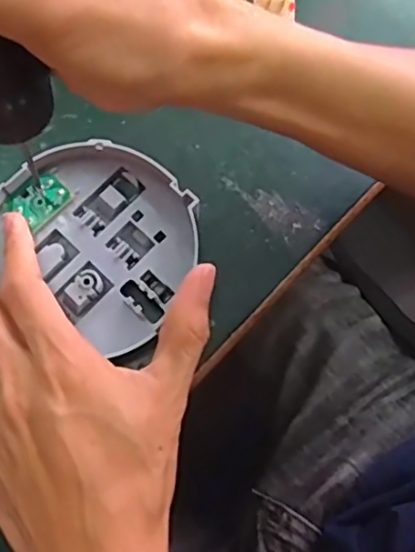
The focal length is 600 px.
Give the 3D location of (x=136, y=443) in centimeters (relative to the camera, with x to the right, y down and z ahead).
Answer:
(-2.9, 6.8, 25.0)

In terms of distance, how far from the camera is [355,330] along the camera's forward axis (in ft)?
1.741

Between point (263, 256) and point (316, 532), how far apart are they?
253 mm

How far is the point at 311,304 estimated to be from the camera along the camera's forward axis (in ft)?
1.779

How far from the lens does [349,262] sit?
590 mm

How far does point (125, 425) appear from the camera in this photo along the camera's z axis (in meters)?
0.247

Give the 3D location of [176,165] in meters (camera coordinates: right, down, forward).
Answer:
(-0.017, -0.060, 0.317)

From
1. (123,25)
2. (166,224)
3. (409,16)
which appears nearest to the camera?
(123,25)

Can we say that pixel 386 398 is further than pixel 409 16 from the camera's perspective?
Yes

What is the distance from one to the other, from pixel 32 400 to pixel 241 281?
117 mm

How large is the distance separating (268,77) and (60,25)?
0.079 m

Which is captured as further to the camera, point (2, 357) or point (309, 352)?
point (309, 352)

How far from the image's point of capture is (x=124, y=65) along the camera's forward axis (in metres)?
0.162

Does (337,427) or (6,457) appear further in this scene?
(337,427)

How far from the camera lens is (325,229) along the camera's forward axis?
0.317 m

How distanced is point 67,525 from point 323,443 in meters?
0.289

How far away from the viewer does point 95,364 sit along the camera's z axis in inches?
10.01

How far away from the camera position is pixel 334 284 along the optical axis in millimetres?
566

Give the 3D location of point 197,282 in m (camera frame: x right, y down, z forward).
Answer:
(-0.005, 0.003, 0.270)

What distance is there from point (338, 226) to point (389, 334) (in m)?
0.243

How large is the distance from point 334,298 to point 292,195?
0.820 ft

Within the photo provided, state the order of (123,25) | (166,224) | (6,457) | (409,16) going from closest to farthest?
(123,25) → (6,457) → (166,224) → (409,16)

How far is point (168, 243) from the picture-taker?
11.59 inches
